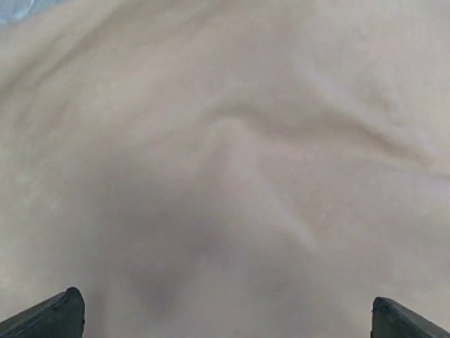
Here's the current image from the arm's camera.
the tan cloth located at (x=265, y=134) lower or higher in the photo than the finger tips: Higher.
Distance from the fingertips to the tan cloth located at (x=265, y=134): 8.7 centimetres.
